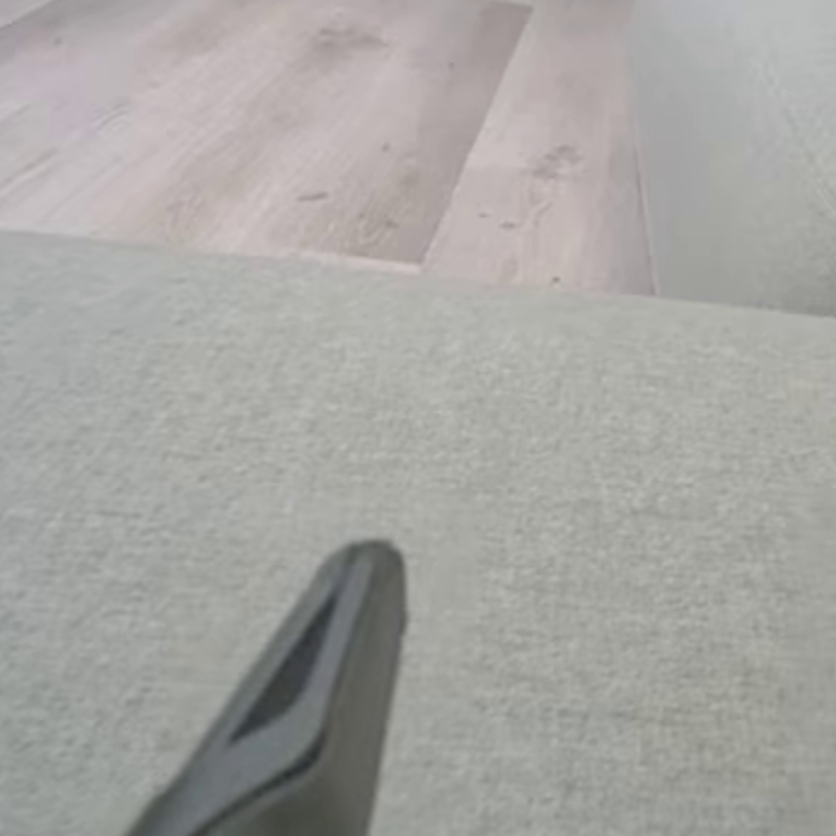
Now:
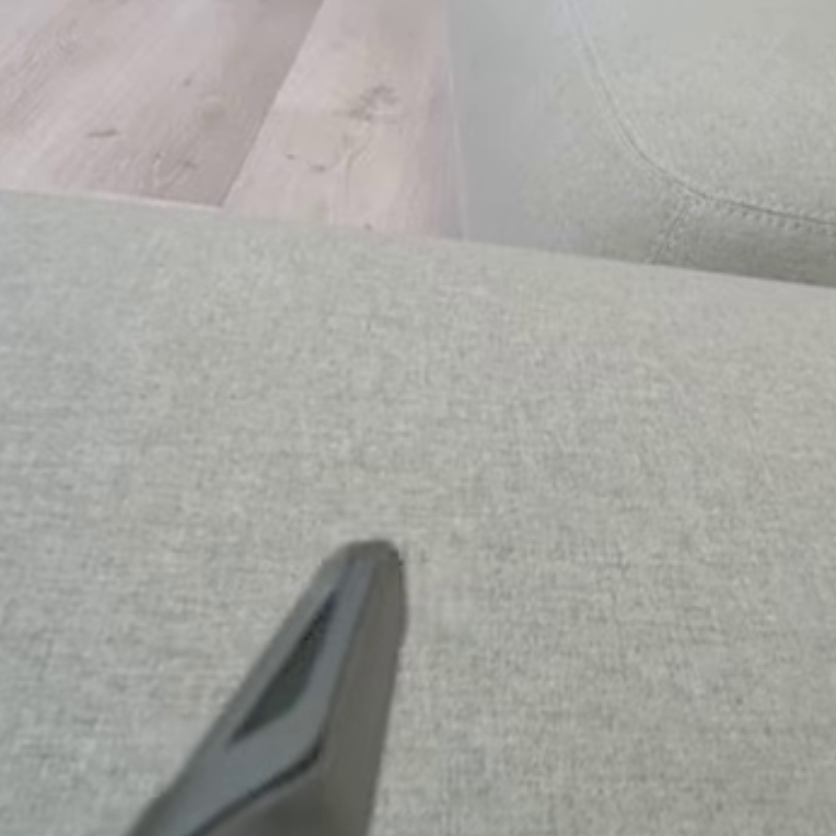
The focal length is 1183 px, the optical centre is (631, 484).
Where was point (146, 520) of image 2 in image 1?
[481, 557]
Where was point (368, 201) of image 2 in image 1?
[555, 256]
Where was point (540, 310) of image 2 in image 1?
[791, 367]
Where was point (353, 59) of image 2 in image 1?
[537, 120]
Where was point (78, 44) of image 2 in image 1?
[286, 113]
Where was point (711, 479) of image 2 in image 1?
out of view
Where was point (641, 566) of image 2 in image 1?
out of view
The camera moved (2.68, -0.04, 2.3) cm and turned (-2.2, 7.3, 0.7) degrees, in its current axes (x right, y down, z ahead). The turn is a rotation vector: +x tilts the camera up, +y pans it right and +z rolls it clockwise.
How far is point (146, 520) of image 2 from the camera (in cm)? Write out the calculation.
Match in image 1: (481, 557)
Lens distortion: small
With the camera's turn undone = (481, 557) rotated by (2.2, -7.3, -0.7) degrees = (326, 515)
Shift in x = 326 - 146 = 180 px
Pixels from centre = 326 - 631 = -305 px
Depth = (focal length · move right - pixels from centre · move ahead) / shift = (1183 · 2.68 - (-305) · 2.3) / 180 = (3170.44 - (-701.5)) / 180 = 3871.94 / 180 = 21.5 cm
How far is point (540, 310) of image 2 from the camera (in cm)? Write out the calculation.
Match in image 1: (791, 367)
Lens distortion: small
With the camera's turn undone = (791, 367) rotated by (2.2, -7.3, -0.7) degrees = (638, 321)
Shift in x = 638 - 540 = 98 px
Pixels from centre = 638 - 631 = 7 px
Depth = (focal length · move right - pixels from centre · move ahead) / shift = (1183 · 2.68 - 7 · 2.3) / 98 = (3170.44 - 16.1) / 98 = 3154.34 / 98 = 32.2 cm
